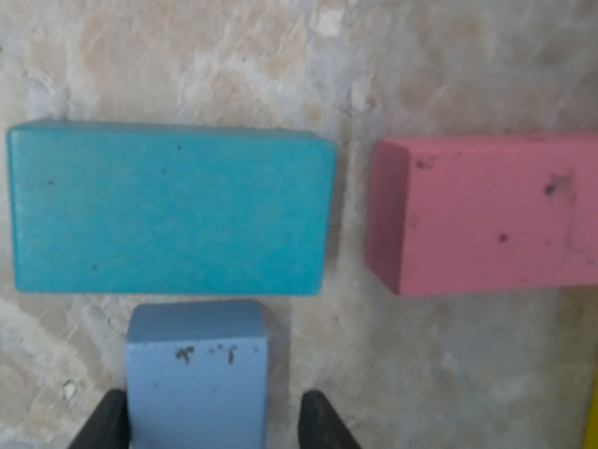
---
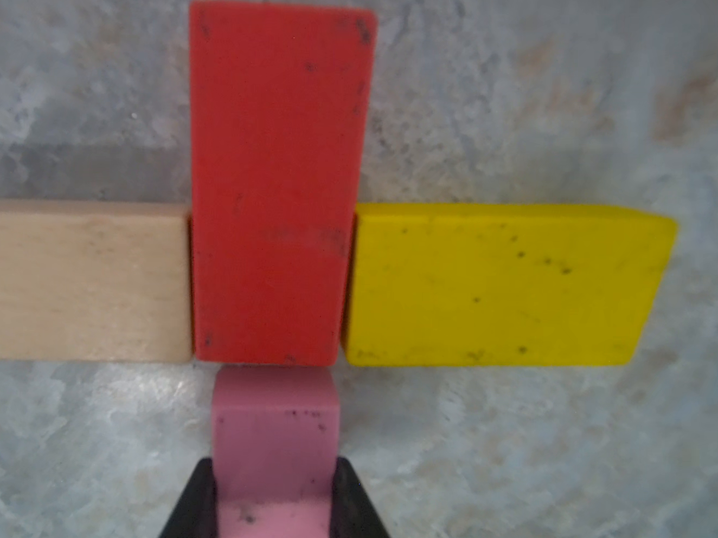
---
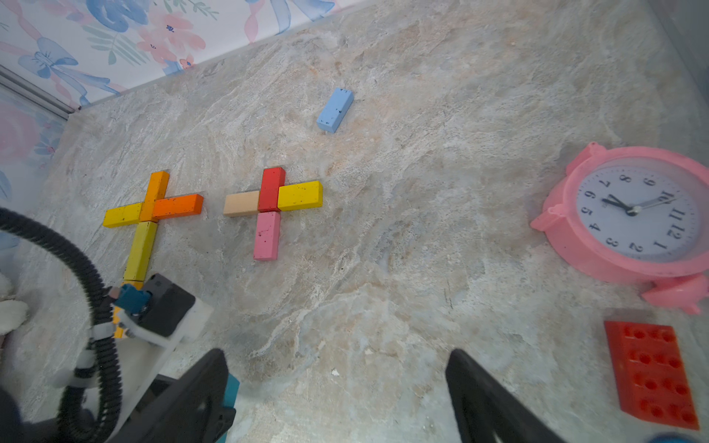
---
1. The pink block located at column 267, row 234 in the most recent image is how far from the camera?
335mm
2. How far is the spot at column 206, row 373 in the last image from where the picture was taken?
82mm
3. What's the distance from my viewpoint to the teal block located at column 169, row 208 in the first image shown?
74mm
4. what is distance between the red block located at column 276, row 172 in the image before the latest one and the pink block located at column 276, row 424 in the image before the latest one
49mm
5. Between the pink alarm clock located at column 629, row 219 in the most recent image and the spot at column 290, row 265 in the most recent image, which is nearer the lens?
The pink alarm clock located at column 629, row 219 in the most recent image
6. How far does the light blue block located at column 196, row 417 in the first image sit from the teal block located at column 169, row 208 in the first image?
42mm
